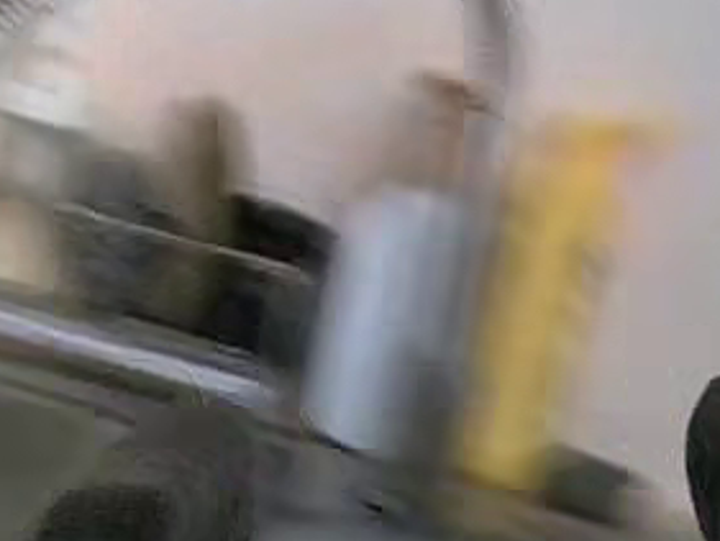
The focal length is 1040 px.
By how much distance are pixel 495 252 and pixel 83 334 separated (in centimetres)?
20.6

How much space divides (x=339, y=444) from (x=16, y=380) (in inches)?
6.34

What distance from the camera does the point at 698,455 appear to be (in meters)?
0.098

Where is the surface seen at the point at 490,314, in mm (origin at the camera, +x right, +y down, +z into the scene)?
(62, 21, 493)

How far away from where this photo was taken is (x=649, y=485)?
50.3cm

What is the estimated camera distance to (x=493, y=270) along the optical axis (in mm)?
494

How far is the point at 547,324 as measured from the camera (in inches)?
19.01

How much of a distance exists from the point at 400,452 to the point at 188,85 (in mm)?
254

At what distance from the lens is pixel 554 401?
0.494 metres

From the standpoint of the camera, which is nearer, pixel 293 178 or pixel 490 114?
pixel 490 114

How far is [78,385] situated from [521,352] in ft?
0.711

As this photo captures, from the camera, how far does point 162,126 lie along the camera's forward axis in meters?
0.569

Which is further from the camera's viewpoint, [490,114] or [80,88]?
[80,88]

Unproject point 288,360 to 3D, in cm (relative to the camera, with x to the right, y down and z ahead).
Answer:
(-3.5, 4.4, 50.8)

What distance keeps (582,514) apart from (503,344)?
0.285 ft

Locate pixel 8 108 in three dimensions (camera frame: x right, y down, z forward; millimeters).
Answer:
(-179, -82, 541)

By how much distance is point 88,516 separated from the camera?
0.071 meters

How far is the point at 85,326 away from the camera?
0.515 meters

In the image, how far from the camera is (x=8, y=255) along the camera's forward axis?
1.796ft

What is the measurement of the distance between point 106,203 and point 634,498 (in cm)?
29.5
